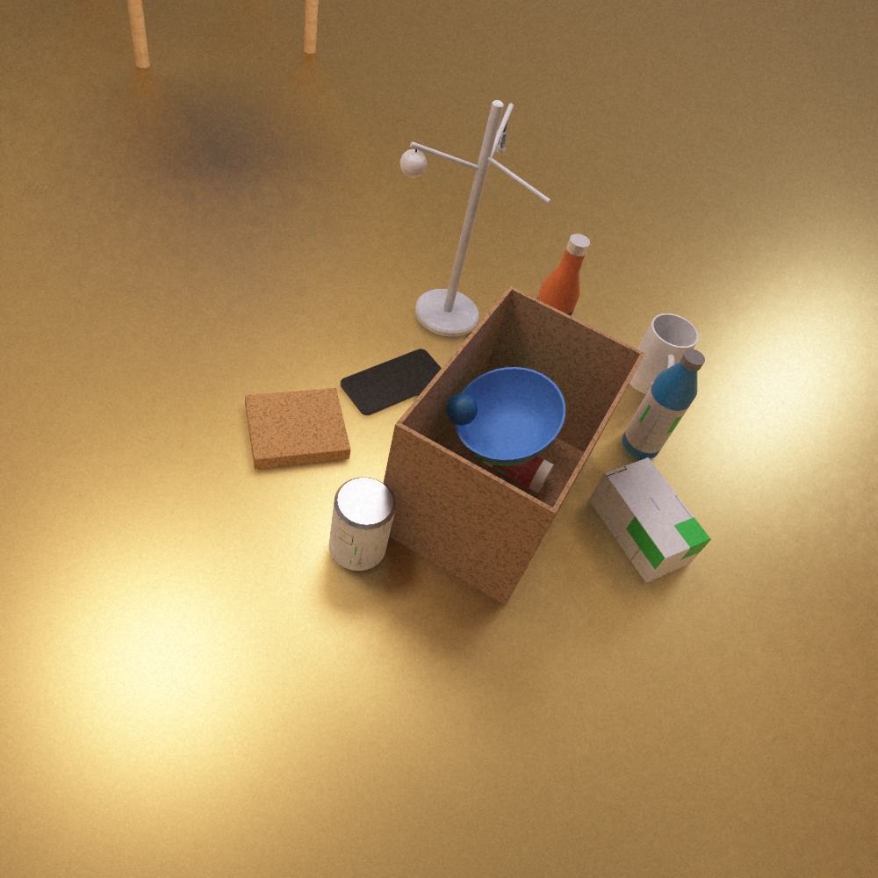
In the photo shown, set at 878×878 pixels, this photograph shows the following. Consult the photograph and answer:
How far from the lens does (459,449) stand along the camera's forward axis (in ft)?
3.663

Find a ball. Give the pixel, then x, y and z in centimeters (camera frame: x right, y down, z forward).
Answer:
[461,409], at (2.8, -3.6, 93.9)

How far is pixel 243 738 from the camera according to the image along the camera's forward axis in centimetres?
82.4

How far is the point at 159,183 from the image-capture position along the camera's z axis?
137.8 cm

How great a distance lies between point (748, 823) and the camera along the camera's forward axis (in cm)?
86.1

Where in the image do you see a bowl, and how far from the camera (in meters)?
(513, 414), 1.018 meters

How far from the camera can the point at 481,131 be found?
1.684m

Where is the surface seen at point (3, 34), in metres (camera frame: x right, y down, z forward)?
(-0.908, -0.844, 1.591)

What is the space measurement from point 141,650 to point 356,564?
0.862 feet

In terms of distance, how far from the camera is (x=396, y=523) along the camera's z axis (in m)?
0.979

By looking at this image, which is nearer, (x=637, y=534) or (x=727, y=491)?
(x=637, y=534)

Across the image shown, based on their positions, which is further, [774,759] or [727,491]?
[727,491]

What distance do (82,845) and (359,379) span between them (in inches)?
26.76

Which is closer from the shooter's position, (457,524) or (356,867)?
(356,867)

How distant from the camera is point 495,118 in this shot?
1011mm

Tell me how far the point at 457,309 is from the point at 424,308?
5.8cm

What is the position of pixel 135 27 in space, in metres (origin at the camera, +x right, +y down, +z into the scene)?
(-0.613, -0.831, 1.540)

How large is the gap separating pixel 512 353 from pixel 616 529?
0.289 m

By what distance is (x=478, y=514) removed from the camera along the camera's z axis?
2.876ft
